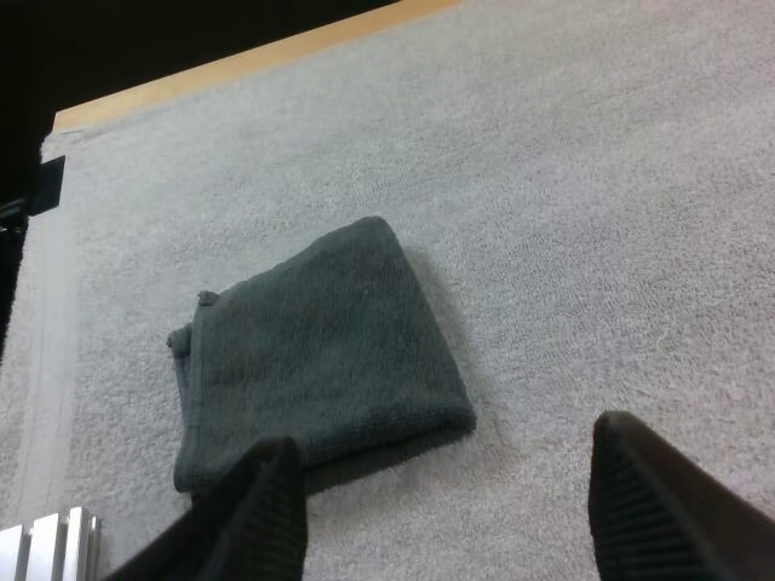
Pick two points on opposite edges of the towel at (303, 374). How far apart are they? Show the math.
Physical size ≈ 15.4 cm
Edge pixels: (184, 426), (432, 318)
Size in the image = √((432 − 184)² + (426 − 318)²) = 270 px
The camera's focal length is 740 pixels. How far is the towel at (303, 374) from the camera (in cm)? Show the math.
Depth = focal length × physical size / size in the image = 740 × 15.4 / 270 = 42.2 cm
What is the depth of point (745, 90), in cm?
51.6
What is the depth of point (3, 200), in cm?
61.4
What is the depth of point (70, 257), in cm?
60.4
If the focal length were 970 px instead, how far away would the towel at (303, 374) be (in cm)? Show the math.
Depth = focal length × physical size / size in the image = 970 × 15.4 / 270 = 55.3 cm
